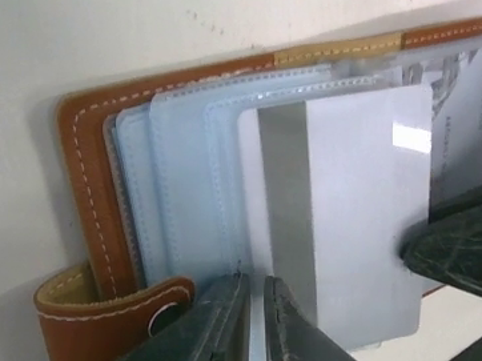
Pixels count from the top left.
* **tool tip to the pale credit card at (352, 208) along axis:** 1.8cm
* **fingertip-to-pale credit card at (352, 208) lateral offset:** right: 3.1cm
